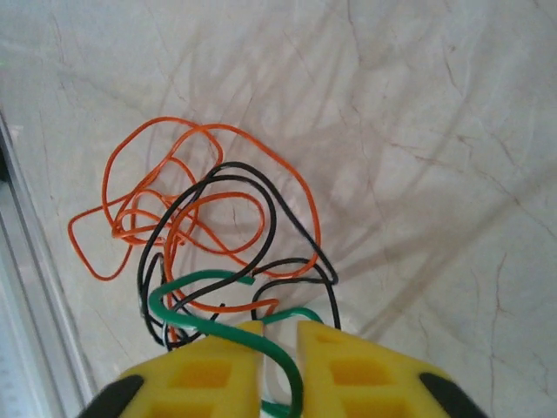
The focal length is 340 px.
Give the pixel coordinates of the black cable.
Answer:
(273, 216)

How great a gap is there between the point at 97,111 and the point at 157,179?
5.7 centimetres

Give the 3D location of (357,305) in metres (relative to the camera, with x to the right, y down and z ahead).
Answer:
(0.029, 0.033, 0.118)

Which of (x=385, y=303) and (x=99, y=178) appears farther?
(x=99, y=178)

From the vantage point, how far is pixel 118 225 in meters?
0.170

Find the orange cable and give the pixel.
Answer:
(202, 128)

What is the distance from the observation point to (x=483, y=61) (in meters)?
0.092

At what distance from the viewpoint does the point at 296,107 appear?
121 mm

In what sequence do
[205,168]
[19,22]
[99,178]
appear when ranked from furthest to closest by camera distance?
[19,22] > [99,178] > [205,168]

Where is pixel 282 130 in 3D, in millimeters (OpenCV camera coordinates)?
(3, -29, 125)

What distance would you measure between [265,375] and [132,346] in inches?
3.39

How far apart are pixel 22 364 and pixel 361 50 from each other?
31.2cm

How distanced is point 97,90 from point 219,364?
0.162m

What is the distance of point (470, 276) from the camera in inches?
3.90

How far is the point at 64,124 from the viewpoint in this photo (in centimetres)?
19.3

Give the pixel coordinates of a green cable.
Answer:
[196,325]

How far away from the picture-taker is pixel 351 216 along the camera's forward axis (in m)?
0.115

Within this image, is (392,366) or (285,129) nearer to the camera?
(392,366)

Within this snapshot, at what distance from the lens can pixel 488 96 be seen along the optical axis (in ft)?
0.302

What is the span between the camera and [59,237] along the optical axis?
0.210m
